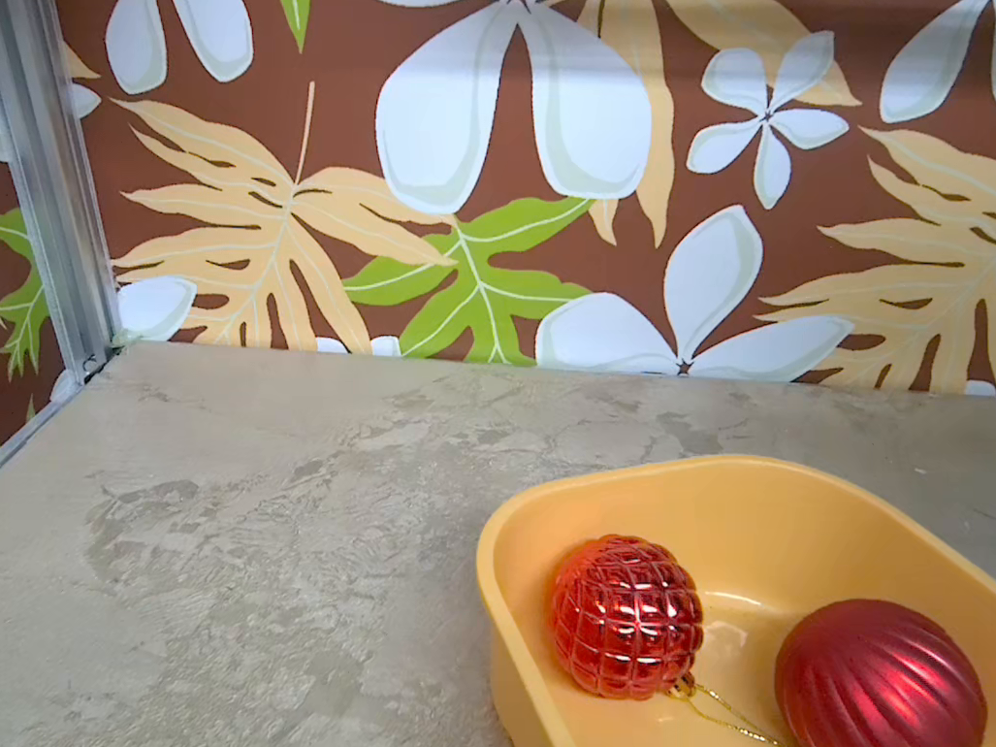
Input: Find the true width of the red lattice bauble seen at (625, 599).
Output: 5.3 centimeters
Input: What distance separates the red lattice bauble seen at (625, 599) from the camera?
Output: 23.3 centimeters
